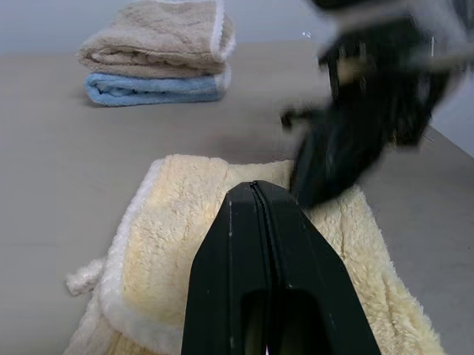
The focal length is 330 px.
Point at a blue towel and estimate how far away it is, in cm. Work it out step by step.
Location: (110, 90)
Edge pixels: (86, 90), (228, 83)
Size in pixels = sqrt((228 - 86)**2 + (90 - 83)**2) = 142 px
Physical size ~ 14.9 cm
Depth = focal length * physical size / size in pixels = 330 * 14.9 / 142 = 34.6 cm
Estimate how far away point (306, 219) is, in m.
0.073
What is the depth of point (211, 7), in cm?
35.2
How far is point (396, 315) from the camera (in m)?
0.123
